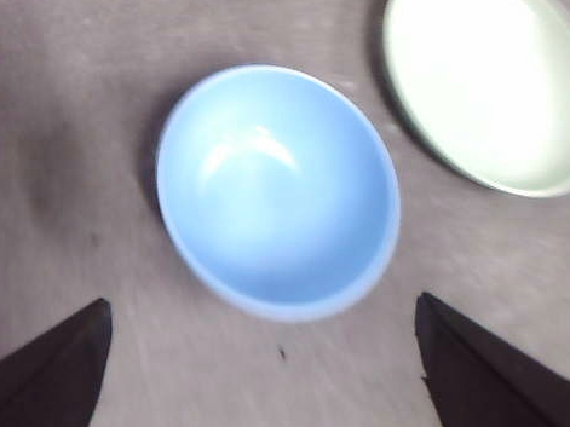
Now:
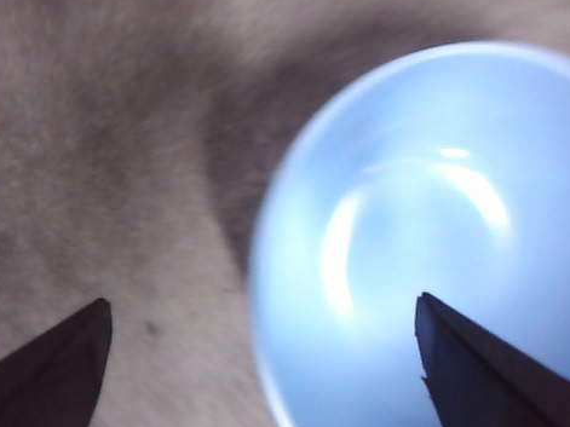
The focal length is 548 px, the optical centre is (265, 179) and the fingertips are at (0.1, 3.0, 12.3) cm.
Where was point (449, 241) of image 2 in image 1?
[268, 183]
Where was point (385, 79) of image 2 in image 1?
[219, 83]
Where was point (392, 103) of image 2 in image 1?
[226, 100]
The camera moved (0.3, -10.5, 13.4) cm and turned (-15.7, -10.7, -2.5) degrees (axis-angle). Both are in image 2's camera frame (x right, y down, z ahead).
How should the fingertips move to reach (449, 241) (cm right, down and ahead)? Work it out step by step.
In image 1: (268, 183)
Lens distortion: small
With the camera's turn undone = (268, 183) rotated by (15.7, 10.7, 2.5) degrees = (378, 30)
Shift in y = 30 - 241 = -211 px
Pixels from centre = 30 - 179 = -149 px
Depth = (focal length * move down - pixels from centre * move ahead) / shift = (548 * (-10.5) - (-149) * 13.4) / (-211) = (-5754 - (-1996.6)) / (-211) = -3757.4 / (-211) = 17.8 cm
Right of the camera = (x - centre x) * depth / focal length = (449 - 265) * 17.8 / 548 = 6.0 cm
Down from the camera = (y - centre y) * depth / focal length = (241 - 179) * 17.8 / 548 = 2.0 cm
From the fingertips = (right, down, depth) - fingertips = (6.0, 2.0, 17.8) - (0.1, 3.0, 12.3) = (5.9, -1.0, 5.5) cm
Is that point where the fingertips would close? no
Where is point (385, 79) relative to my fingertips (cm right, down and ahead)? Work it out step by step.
In image 1: (219, 83)
Lens distortion: small
With the camera's turn undone = (219, 83) rotated by (15.7, 10.7, 2.5) degrees = (331, -85)
Shift in y = -85 - 79 = -164 px
Pixels from centre = -85 - 179 = -264 px
Depth = (focal length * move down - pixels from centre * move ahead) / shift = (548 * (-10.5) - (-264) * 13.4) / (-164) = (-5754 - (-3537.6)) / (-164) = -2216.4 / (-164) = 13.5 cm
Right of the camera = (x - centre x) * depth / focal length = (385 - 265) * 13.5 / 548 = 3.0 cm
Down from the camera = (y - centre y) * depth / focal length = (79 - 179) * 13.5 / 548 = -2.5 cm
From the fingertips = (right, down, depth) - fingertips = (3.0, -2.5, 13.5) - (0.1, 3.0, 12.3) = (2.9, -5.5, 1.2) cm
Is that point where the fingertips would close? no
